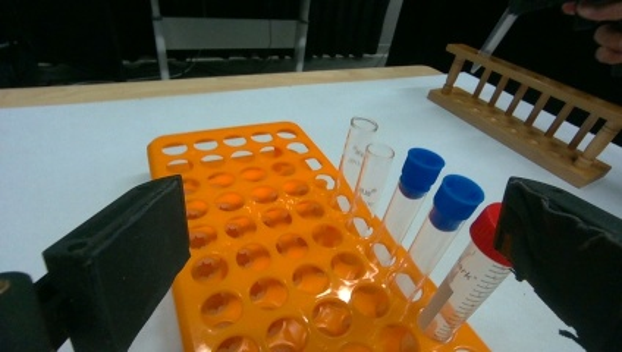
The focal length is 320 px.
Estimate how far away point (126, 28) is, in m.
1.763
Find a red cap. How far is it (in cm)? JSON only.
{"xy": [484, 223], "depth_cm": 10.7}
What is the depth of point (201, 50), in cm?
203.8
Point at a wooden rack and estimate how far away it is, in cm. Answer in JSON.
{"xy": [572, 163], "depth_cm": 37.6}
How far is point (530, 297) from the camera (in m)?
0.233
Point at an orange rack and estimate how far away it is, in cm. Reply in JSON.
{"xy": [283, 286], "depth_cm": 15.8}
